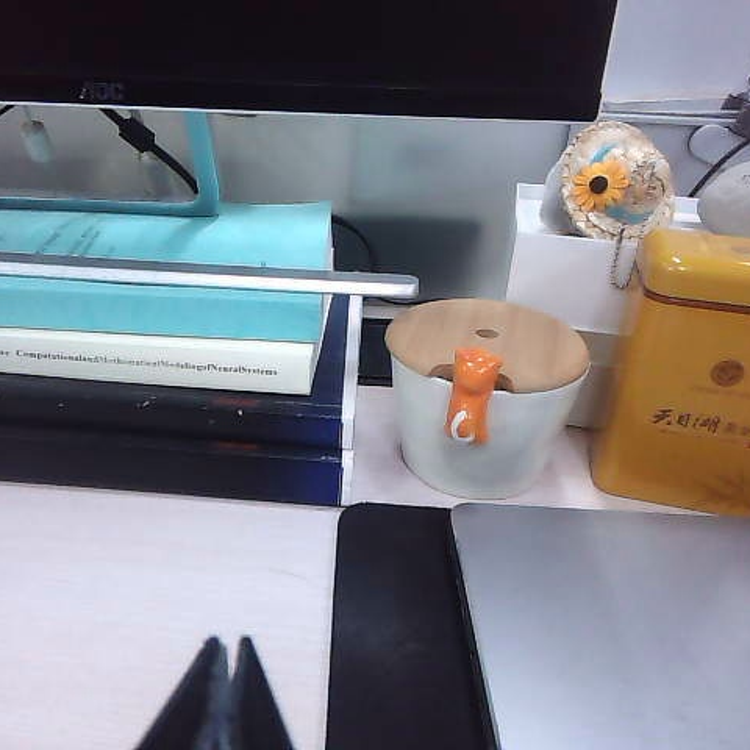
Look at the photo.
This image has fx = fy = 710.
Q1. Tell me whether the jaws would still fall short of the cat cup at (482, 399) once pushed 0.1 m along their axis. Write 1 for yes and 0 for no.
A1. 1

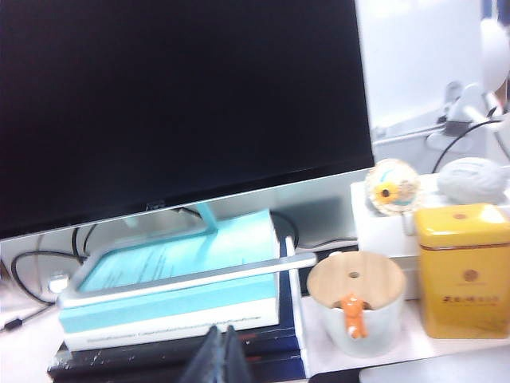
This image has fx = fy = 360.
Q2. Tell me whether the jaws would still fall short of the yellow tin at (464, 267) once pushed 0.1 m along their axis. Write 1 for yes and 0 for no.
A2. 1

